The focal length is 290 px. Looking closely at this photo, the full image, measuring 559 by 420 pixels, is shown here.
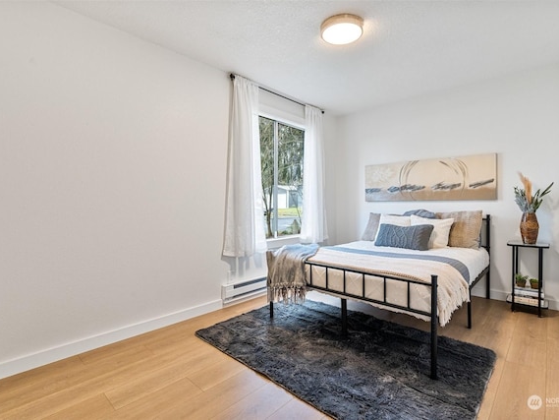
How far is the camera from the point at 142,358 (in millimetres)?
2151

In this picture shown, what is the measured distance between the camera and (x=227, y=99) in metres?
3.15

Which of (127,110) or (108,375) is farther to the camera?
(127,110)

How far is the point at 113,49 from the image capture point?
2.39 metres

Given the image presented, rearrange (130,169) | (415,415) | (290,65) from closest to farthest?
(415,415)
(130,169)
(290,65)

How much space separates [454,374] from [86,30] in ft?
11.5

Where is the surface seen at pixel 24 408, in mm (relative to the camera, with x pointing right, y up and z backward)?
(-1399, -1088, -1647)

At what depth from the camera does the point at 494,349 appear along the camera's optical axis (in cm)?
213

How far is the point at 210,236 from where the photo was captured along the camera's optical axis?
3.03 m

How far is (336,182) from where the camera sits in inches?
188

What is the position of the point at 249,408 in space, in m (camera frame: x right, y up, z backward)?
(-0.16, -1.07, -1.59)

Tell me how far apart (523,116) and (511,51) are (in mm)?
787

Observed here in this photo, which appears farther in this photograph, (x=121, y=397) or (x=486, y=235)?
(x=486, y=235)

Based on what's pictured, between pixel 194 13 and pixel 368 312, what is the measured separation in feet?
9.67

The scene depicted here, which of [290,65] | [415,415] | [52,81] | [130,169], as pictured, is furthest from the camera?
[290,65]

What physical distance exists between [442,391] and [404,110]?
3.40m

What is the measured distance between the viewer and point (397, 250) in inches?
117

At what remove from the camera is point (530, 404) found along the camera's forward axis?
154 centimetres

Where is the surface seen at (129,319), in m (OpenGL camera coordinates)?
(-1.25, -0.91, -2.49)

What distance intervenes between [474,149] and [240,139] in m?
2.71

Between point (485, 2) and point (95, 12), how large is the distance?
278cm

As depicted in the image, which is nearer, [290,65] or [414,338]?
[414,338]

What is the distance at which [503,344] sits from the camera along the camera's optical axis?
220 cm
